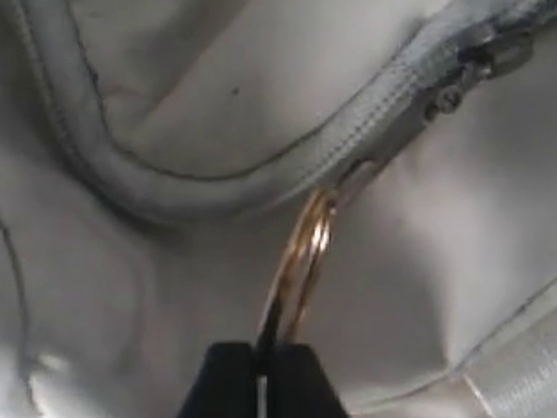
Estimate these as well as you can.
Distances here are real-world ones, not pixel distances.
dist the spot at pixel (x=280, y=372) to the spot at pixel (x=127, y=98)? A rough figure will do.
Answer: Approximately 8 cm.
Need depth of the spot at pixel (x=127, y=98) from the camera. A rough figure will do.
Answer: That's 17 cm.
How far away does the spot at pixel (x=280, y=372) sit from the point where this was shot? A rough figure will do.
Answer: 11 cm, roughly.
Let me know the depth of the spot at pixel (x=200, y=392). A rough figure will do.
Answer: It's 10 cm away.
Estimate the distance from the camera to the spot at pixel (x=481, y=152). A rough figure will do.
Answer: 16 cm or so.
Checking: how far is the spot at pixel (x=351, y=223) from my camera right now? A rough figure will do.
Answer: The depth is 17 cm.
